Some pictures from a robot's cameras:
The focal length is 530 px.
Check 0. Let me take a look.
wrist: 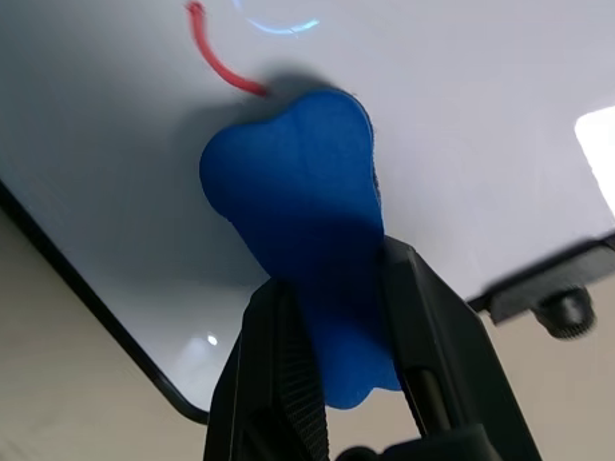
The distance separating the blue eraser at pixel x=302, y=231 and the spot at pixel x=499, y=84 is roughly 6.3 cm.
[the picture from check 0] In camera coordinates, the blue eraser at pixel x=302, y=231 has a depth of 12.5 cm.
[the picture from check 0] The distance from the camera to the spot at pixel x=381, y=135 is 14.0 cm.
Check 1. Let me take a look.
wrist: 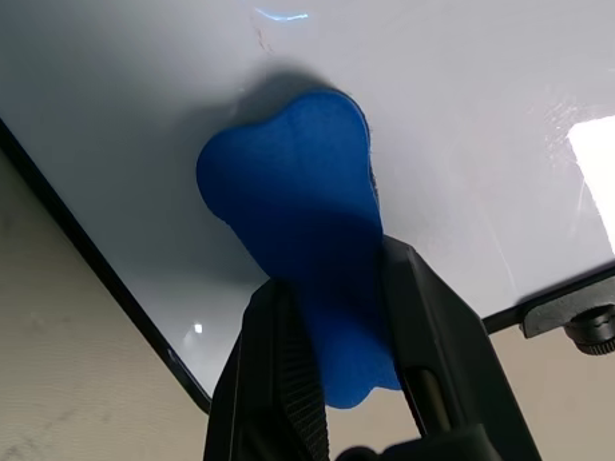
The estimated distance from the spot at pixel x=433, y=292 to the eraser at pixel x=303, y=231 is 3.6 cm.
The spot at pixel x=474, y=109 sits 13.0 cm from the camera.
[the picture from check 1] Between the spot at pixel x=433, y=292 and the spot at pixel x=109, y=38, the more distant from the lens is the spot at pixel x=109, y=38.
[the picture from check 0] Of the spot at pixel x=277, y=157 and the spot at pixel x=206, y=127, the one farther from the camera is the spot at pixel x=206, y=127.
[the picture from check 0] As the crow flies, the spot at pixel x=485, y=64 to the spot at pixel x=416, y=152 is 2.8 cm.
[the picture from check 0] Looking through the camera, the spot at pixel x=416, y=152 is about 14.2 cm away.
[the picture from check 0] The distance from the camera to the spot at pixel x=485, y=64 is 13.0 cm.
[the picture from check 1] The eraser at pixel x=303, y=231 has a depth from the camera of 12.4 cm.
